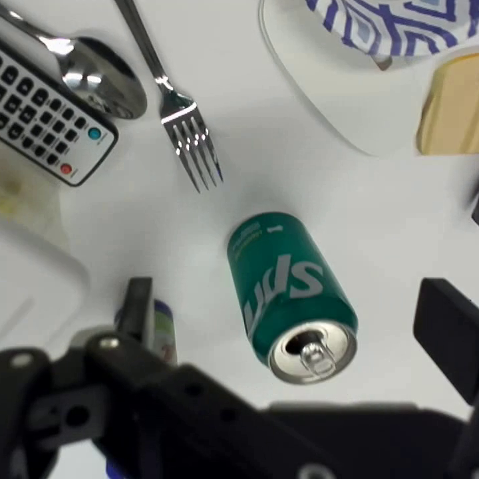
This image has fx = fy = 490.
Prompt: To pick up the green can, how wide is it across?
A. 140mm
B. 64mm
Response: B.

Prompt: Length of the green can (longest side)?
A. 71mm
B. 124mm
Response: B.

